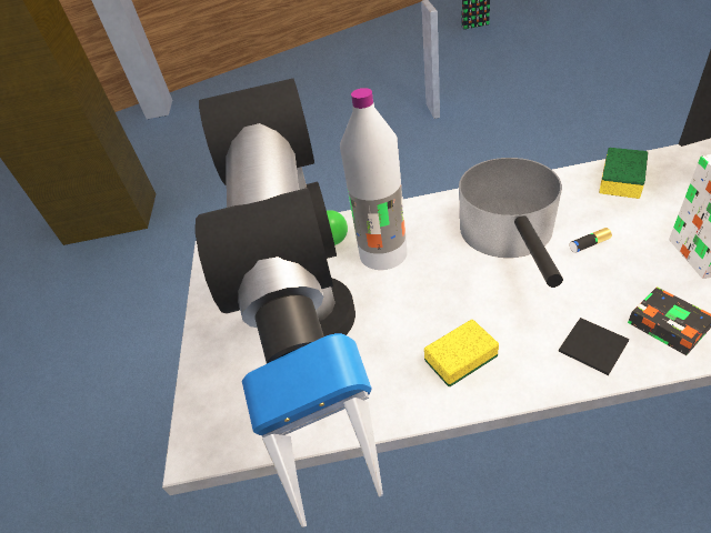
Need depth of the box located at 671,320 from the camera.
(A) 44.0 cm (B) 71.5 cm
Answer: B
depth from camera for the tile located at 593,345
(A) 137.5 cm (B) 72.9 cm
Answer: B
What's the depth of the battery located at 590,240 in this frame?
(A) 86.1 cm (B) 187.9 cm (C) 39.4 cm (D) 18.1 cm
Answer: A
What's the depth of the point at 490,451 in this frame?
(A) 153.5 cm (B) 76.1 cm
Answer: A
